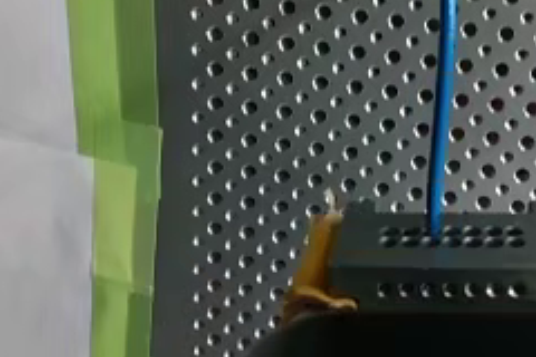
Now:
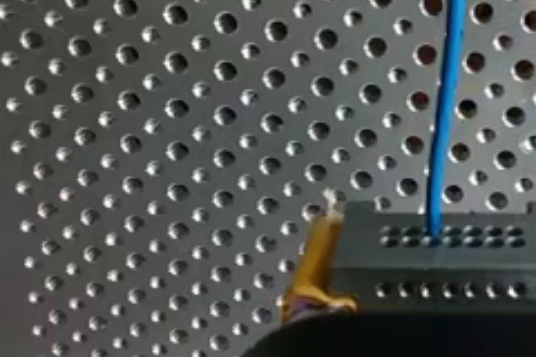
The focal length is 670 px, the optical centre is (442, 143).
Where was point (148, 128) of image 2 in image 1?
[290, 255]
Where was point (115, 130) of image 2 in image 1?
[267, 257]
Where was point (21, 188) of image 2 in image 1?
[195, 298]
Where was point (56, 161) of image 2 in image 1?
[224, 279]
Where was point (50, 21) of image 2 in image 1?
[228, 186]
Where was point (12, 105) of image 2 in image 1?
[196, 242]
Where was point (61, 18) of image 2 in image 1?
[236, 184]
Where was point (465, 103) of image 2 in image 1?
hidden
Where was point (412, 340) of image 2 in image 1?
on the gripper
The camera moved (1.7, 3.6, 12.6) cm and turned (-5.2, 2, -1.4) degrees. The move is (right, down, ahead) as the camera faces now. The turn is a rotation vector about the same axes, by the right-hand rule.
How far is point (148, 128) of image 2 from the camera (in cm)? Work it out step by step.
Match in image 1: (290, 255)
Lens distortion: small
Without the rotation = (290, 255) rotated by (5.2, -2, 1.4) degrees = (265, 190)
Disparity in x = 265 - 148 = 117 px
Pixels from centre = 265 - 442 = -177 px
Depth = (focal length * move right - pixels from centre * move ahead) / disparity = (670 * 1.7 - (-177) * 12.6) / 117 = (1139 - (-2230.2)) / 117 = 3369.2 / 117 = 28.8 cm
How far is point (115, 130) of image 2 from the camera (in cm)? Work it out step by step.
Match in image 1: (267, 257)
Lens distortion: small
Without the rotation = (267, 257) rotated by (5.2, -2, 1.4) degrees = (242, 191)
Disparity in x = 242 - 115 = 127 px
Pixels from centre = 242 - 442 = -200 px
Depth = (focal length * move right - pixels from centre * move ahead) / disparity = (670 * 1.7 - (-200) * 12.6) / 127 = (1139 - (-2520)) / 127 = 3659 / 127 = 28.8 cm
